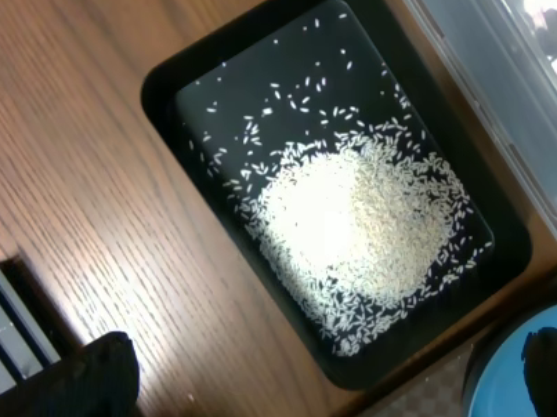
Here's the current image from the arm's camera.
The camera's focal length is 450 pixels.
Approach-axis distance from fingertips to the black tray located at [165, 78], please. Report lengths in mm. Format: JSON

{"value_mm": 260}

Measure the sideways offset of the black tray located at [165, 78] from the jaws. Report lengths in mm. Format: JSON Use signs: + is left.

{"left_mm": 119}

